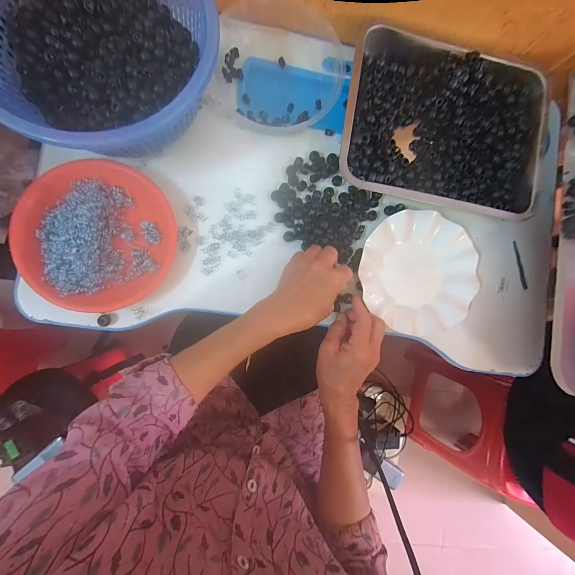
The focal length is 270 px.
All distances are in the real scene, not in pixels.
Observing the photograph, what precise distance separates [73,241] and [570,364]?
67.7 cm

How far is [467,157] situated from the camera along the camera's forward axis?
0.419 m

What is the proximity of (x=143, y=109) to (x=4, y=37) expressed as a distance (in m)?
0.200

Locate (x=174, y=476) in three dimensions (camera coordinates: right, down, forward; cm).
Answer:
(-12.6, 21.0, 30.3)

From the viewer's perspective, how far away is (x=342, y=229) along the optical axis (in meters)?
0.396

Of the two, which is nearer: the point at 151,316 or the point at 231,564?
the point at 231,564

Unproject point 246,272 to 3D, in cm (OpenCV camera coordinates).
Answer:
(-6.0, -2.2, 40.2)

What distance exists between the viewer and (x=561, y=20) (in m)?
0.357

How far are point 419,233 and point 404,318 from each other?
0.132 m

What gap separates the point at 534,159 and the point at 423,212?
0.187 meters

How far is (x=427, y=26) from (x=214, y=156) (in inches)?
13.85

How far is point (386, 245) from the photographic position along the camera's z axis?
41.4 cm

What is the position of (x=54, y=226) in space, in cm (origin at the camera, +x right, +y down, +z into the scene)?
(-29.4, -7.7, 34.5)

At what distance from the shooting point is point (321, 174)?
41.2 centimetres

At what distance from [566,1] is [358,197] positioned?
1.084 ft

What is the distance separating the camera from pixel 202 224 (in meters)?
0.394

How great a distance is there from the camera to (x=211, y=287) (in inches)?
15.57

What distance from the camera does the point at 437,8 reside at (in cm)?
36.5

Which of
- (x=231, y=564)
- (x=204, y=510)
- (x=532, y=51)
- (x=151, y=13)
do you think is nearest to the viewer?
(x=231, y=564)

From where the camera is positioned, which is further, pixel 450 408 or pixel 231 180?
pixel 450 408

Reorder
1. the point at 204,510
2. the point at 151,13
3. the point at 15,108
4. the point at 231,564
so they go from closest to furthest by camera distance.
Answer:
the point at 231,564 → the point at 204,510 → the point at 15,108 → the point at 151,13

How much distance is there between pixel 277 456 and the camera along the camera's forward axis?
1.310 ft

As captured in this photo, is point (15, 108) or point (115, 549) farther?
point (15, 108)
